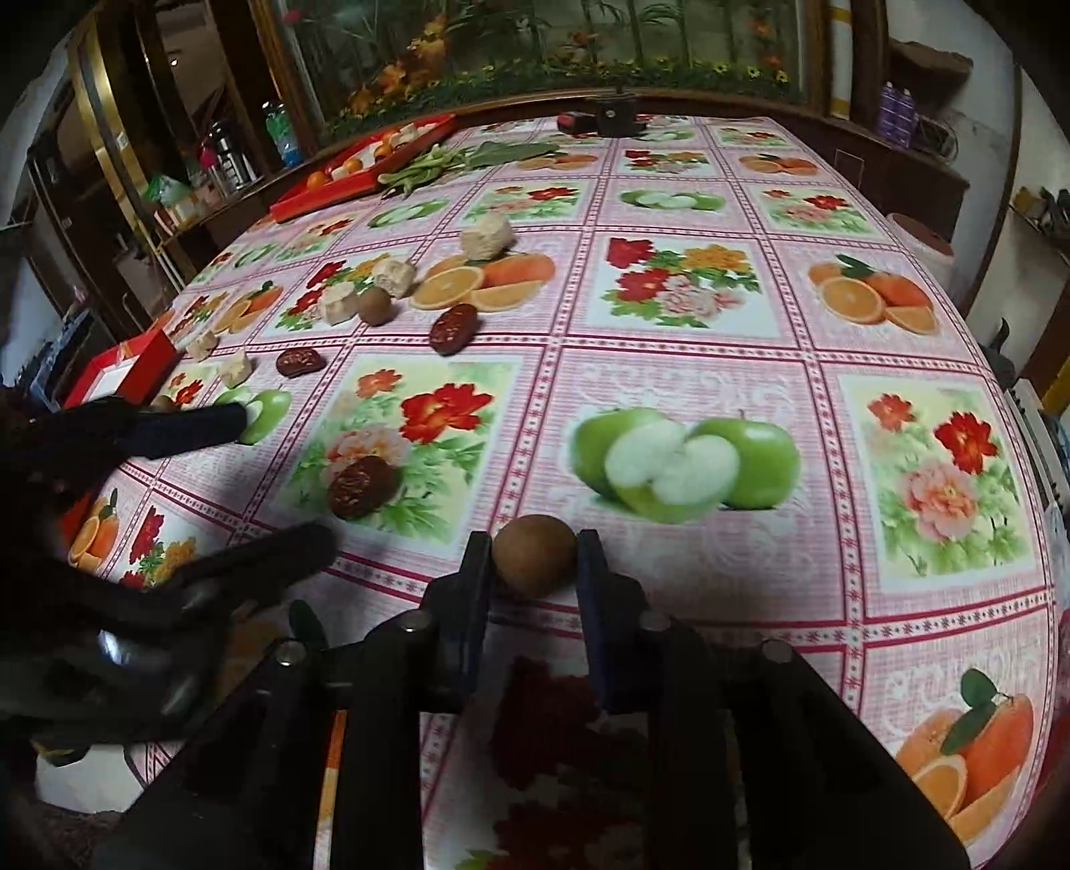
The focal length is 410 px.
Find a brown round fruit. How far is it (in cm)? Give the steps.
Pixel: (533, 551)
Opposite edges: (534, 514), (534, 597)
Apparent size = 597 - 514 = 83 px
Actual size ≈ 2.3 cm
Depth = focal length · actual size / apparent size = 410 · 2.3 / 83 = 11.4 cm
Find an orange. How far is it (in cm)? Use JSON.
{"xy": [451, 285], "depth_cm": 23.6}
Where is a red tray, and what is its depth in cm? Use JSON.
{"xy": [299, 201], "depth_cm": 42.0}
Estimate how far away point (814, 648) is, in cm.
8.9
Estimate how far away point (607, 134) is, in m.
0.415
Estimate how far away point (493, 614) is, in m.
0.118
